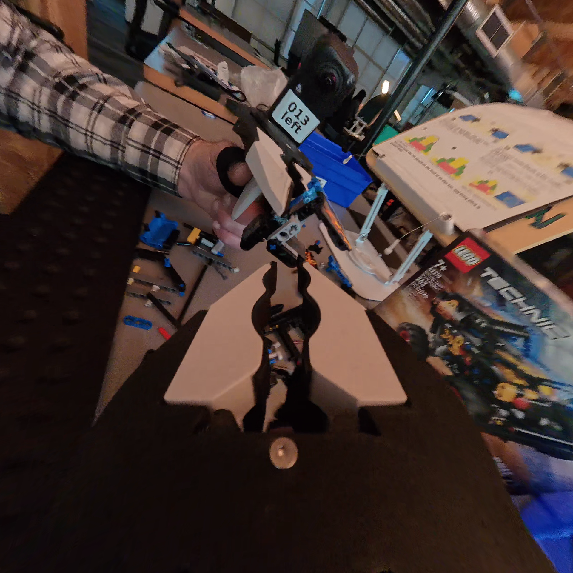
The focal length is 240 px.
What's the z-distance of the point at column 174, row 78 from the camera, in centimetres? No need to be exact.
65 cm
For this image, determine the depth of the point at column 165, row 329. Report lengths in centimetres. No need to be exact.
23 cm
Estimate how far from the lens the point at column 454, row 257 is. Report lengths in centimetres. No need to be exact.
28 cm
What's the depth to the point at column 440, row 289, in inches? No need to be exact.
12 in
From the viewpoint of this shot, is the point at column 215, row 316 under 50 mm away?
no
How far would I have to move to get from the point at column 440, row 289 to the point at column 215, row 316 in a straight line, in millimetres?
296 mm
